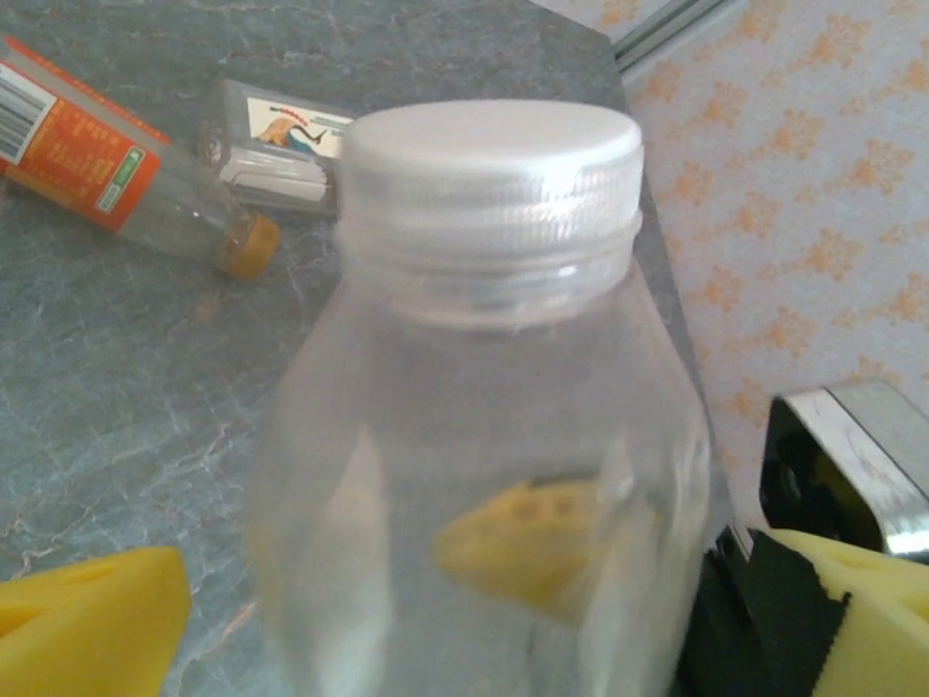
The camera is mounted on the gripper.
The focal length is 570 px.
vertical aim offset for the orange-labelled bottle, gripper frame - 29 millimeters up.
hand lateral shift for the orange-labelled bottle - 175 millimeters to the left.
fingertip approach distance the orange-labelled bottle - 210 millimeters.
